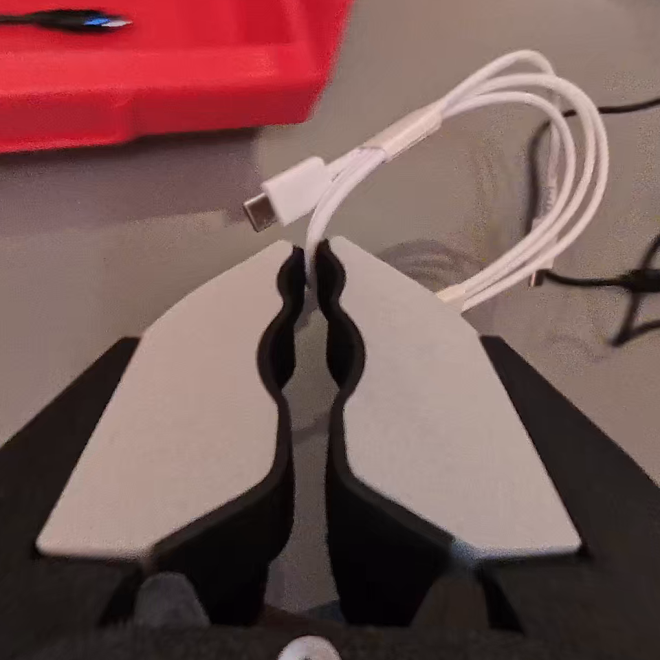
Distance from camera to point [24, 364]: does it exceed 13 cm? yes
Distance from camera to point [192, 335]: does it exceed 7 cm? yes
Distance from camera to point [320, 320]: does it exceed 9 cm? yes
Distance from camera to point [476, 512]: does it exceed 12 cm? no
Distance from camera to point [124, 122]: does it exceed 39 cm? no
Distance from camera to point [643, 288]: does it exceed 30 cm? no
